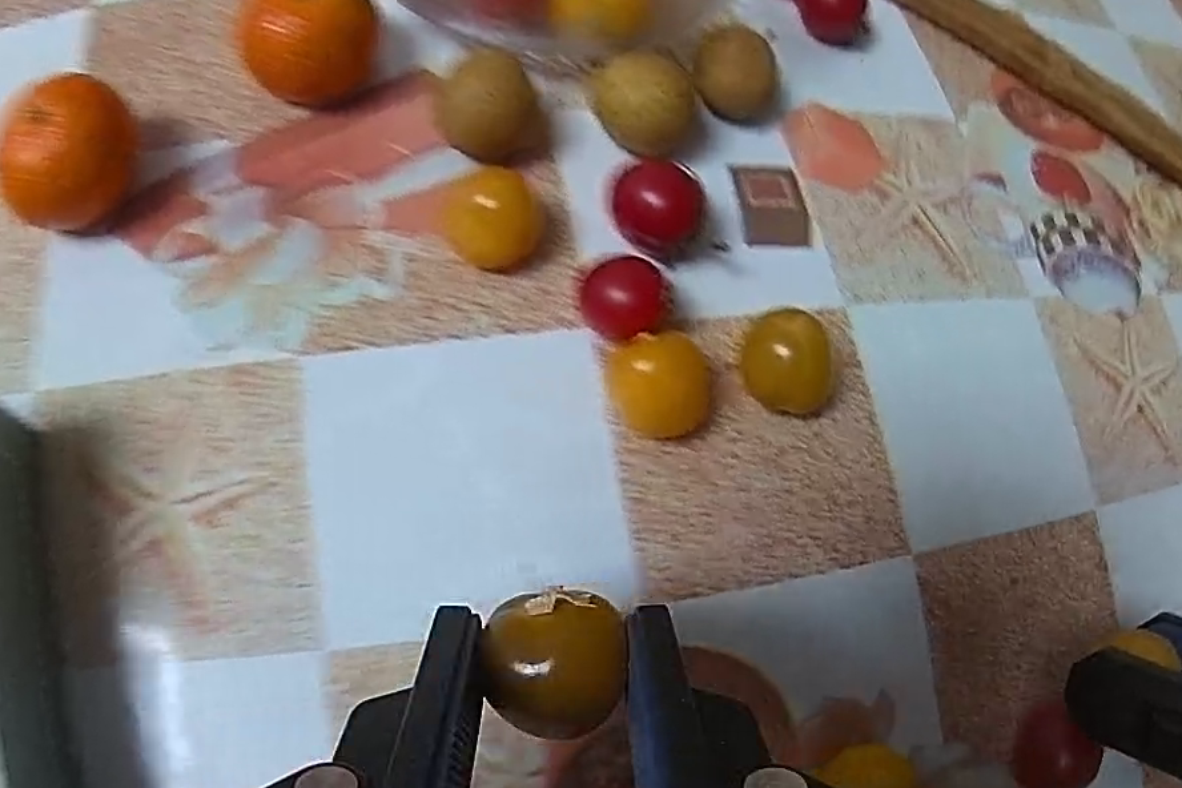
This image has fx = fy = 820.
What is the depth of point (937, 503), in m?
0.183
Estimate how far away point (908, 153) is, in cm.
21.8
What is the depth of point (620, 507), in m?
0.173
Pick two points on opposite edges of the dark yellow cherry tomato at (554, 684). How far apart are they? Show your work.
Real span ≈ 2.3 cm
Edges: (554, 587), (554, 740)
Apparent span = 740 - 587 = 153 px
